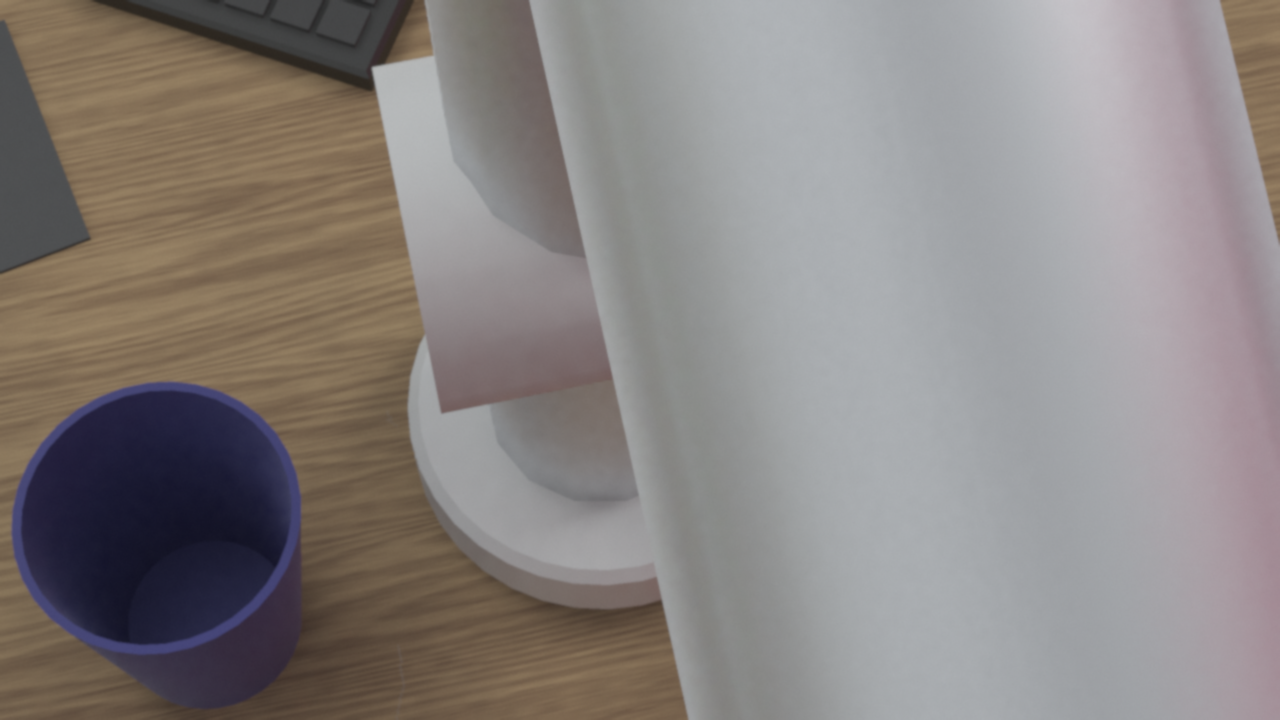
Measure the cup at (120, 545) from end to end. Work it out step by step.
True size ~ 8.9 cm
Edges: (13, 547), (300, 544)
Apparent size = sqrt((300 - 13)**2 + (547 - 544)**2) = 287 px
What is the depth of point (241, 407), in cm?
82.1
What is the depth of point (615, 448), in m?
0.843
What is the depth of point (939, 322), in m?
0.268
